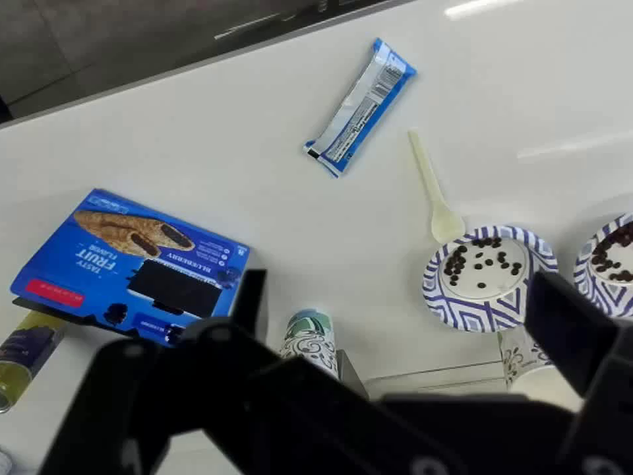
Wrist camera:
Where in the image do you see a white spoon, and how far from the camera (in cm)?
column 426, row 173, 52.8 cm

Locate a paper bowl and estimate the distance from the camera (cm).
column 473, row 316, 60.1 cm

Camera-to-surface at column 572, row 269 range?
Approximately 58.4 cm

